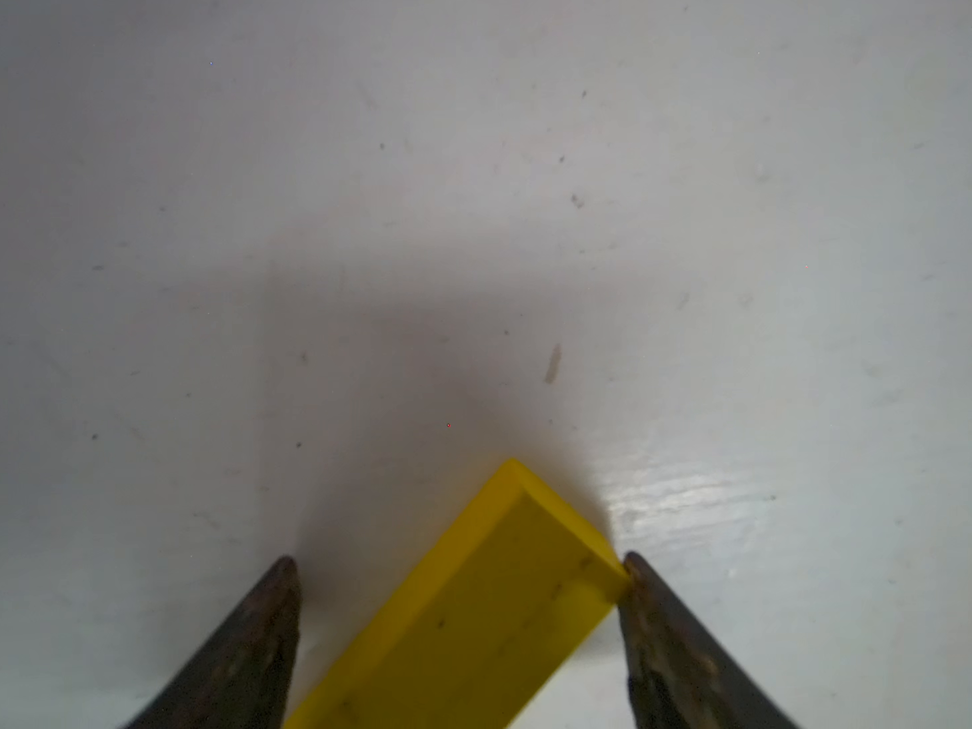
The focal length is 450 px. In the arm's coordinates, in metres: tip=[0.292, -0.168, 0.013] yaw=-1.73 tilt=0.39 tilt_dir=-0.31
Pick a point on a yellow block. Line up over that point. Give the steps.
Yellow block: at (495, 608)
Spot straight below the gripper: (454, 575)
Offset right in the picture ≈ 0.007 m
Offset up in the picture ≈ 0.003 m
Picture right, in the arm's axes = (cos(yaw), sin(yaw)) = (cos(-1.73), sin(-1.73)) = (-0.159, -0.987)
Picture up, in the arm's axes = (-sin(yaw), cos(yaw)) = (0.987, -0.159)
Move = offset right * picture right + offset up * picture up = 0.007 * (-0.159, -0.987) + 0.003 * (0.987, -0.159) = (0.002, -0.007) m
Target = tip + move = (0.292, -0.168) + (0.002, -0.007) = (0.294, -0.175) m
Distance to move = sqrt(0.002^2 + (-0.007)^2) = 0.007 m
Lined up to begin with (within 0.02 m)? 0.007 < 0.02, so yes
